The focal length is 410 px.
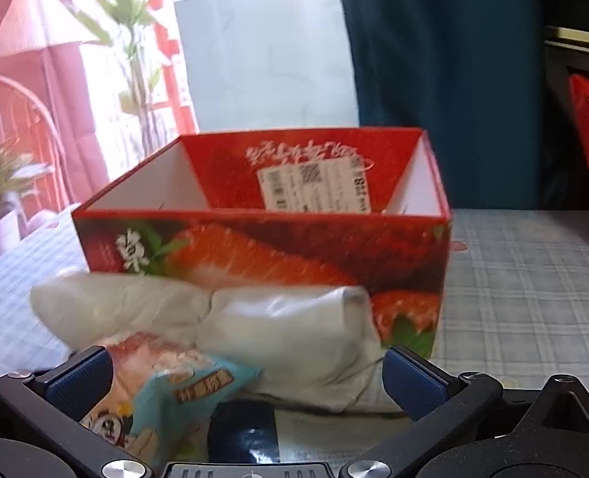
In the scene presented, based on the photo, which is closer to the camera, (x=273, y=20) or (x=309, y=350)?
(x=309, y=350)

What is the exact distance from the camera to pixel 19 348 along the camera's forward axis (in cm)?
35.8

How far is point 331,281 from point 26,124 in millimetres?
621

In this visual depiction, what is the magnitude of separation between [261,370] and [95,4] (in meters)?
0.845

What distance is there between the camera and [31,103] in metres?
0.604

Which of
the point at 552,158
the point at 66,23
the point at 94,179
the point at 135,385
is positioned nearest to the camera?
the point at 135,385

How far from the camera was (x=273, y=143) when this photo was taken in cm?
49.2

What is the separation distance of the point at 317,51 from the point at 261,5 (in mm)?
367

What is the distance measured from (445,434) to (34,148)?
0.766 meters

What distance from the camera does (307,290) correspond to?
25.9 cm

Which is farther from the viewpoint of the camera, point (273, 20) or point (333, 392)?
point (273, 20)

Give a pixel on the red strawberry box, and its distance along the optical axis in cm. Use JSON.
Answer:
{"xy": [267, 246], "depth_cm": 29.5}

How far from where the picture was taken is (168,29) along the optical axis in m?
0.983

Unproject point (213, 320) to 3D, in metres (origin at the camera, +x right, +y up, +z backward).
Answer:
(-0.052, -0.053, -0.265)

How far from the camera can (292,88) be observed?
204.9 cm

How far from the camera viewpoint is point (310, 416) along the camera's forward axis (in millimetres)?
271

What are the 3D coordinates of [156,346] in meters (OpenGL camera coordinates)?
(-0.079, -0.062, -0.225)

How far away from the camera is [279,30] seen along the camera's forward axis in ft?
6.272
